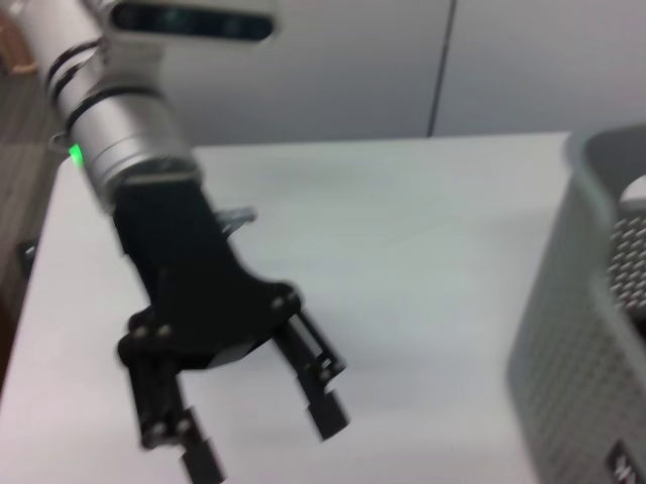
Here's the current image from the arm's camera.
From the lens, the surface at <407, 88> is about 73.5cm away.
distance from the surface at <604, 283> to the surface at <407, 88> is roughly 49.3cm
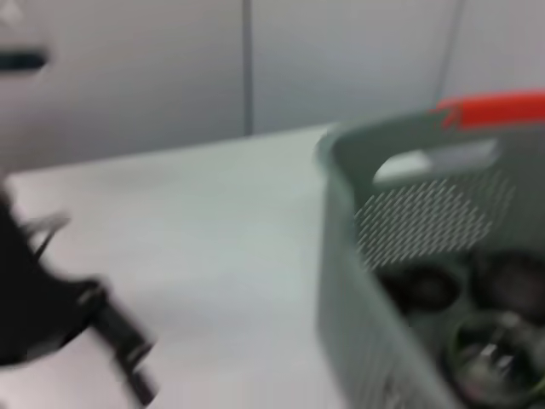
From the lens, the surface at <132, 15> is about 62.4cm away.
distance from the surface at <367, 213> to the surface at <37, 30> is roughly 43.7cm
